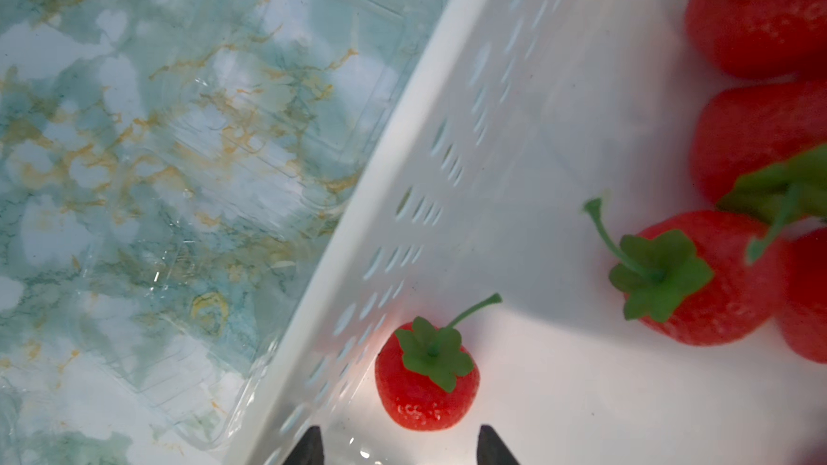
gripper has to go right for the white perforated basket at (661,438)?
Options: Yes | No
Yes
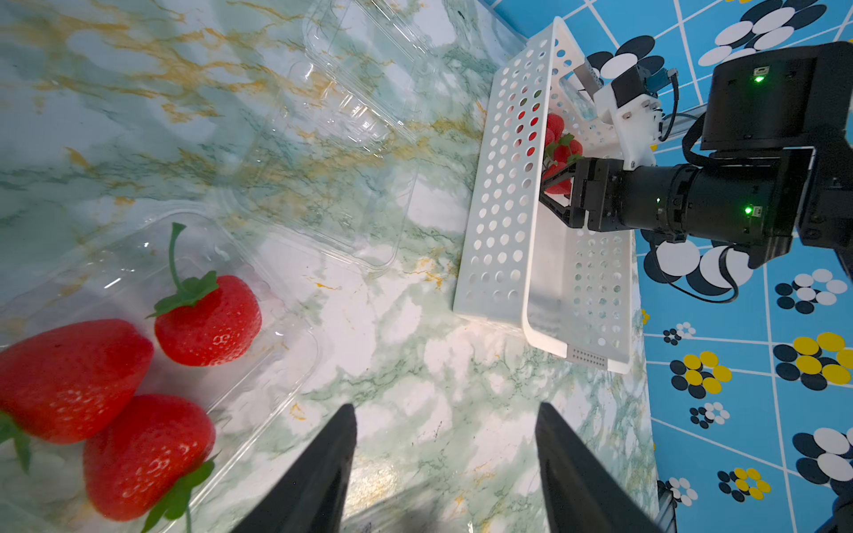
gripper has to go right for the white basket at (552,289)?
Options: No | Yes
Yes
